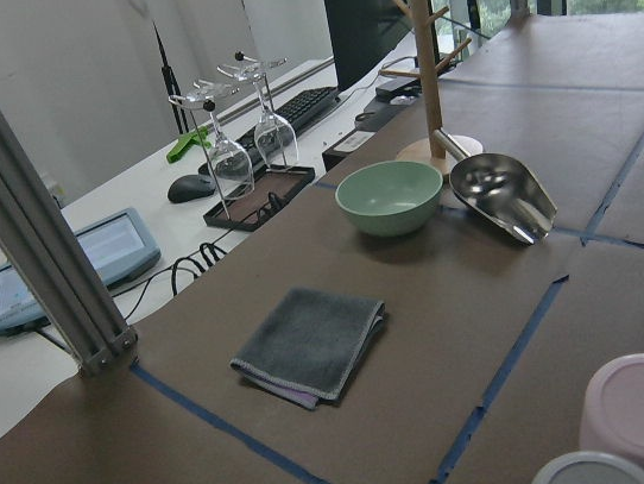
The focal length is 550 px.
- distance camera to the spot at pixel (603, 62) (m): 1.019
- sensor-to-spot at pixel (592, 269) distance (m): 0.584
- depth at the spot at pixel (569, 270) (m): 0.590
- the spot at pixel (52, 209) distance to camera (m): 0.528
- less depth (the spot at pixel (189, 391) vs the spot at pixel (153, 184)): spot at pixel (189, 391)
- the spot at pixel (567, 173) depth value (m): 0.746
